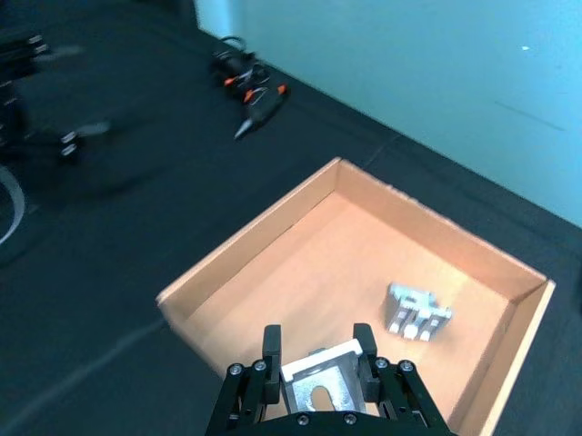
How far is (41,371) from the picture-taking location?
0.236m

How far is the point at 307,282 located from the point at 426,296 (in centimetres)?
9.5

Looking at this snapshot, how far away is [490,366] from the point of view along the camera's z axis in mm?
250

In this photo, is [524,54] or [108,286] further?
[524,54]

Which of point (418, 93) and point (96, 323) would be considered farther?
point (418, 93)

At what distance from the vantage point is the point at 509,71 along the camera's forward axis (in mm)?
560

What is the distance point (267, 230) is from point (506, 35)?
0.511m

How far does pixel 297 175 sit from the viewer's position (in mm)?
379

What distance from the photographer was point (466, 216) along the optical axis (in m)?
0.354

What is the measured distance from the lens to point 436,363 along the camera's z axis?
0.254m

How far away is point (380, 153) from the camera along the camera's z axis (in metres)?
0.411

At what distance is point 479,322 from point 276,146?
10.45 inches

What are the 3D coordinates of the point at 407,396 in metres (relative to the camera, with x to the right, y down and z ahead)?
(0.044, 0.066, 0.132)

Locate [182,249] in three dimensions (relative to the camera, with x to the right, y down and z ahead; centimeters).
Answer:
(-9.3, 2.6, 30.8)

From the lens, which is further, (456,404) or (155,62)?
(155,62)

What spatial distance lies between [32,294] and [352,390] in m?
0.256

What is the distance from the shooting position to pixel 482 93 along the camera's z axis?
1.991ft

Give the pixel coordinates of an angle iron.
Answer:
(318, 385)
